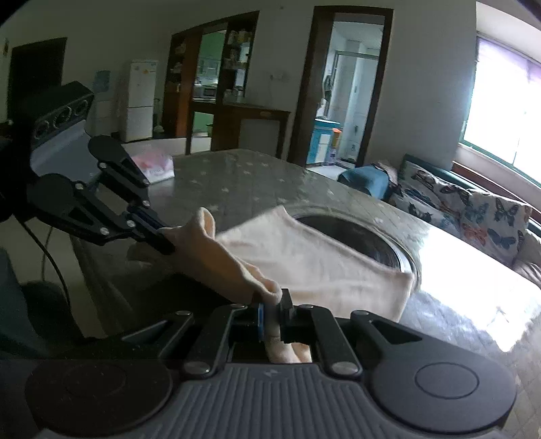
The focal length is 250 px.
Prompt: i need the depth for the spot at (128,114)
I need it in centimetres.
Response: I'd estimate 328 cm.

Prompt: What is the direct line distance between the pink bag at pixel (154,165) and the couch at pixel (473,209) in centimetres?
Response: Just about 186 cm.

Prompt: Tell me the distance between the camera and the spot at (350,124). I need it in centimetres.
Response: 410 cm, roughly.

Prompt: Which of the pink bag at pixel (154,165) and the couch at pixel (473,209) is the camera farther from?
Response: I think the couch.

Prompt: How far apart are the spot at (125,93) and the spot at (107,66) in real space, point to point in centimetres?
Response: Somewhere around 70 cm.

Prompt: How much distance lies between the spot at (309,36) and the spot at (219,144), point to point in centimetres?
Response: I get 176 cm.

